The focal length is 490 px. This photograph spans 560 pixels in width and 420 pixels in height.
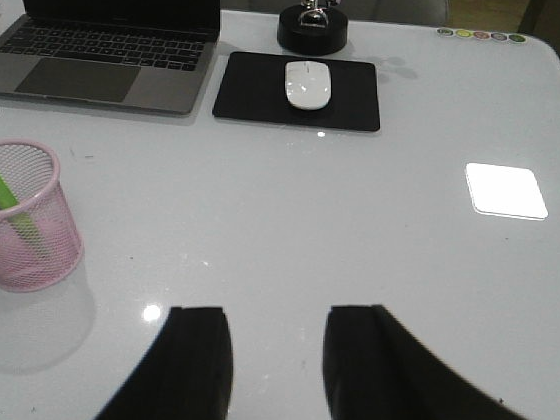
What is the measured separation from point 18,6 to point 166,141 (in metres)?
0.43

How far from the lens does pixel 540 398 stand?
1.255 ft

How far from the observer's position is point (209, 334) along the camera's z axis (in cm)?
9.9

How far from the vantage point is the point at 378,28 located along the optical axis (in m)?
0.79

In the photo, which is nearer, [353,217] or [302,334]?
[302,334]

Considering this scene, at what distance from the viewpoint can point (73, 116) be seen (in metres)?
0.59

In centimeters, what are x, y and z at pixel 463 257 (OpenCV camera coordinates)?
(17.4, 4.5, 47.4)

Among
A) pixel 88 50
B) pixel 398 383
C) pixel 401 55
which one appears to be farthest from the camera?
pixel 401 55

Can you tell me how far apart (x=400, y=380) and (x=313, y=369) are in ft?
1.04

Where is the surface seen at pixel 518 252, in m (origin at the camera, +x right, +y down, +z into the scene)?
(0.229, 0.041, 0.483)

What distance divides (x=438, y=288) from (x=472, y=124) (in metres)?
0.27

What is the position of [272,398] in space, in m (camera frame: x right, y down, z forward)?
(-0.006, 0.141, 0.369)

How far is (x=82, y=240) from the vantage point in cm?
46.0

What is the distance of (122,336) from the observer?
39.6cm

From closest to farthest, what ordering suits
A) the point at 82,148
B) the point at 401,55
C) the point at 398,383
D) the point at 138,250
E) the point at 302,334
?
the point at 398,383 < the point at 302,334 < the point at 138,250 < the point at 82,148 < the point at 401,55

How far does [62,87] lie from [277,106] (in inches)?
10.66

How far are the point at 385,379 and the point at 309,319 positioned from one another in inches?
13.15

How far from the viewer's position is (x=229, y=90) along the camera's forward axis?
0.65 meters

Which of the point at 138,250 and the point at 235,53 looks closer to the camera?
the point at 138,250

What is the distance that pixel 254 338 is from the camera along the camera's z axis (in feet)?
1.32

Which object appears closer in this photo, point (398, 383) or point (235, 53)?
point (398, 383)

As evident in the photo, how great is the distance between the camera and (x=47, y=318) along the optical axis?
1.323ft

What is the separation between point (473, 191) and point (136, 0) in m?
0.54
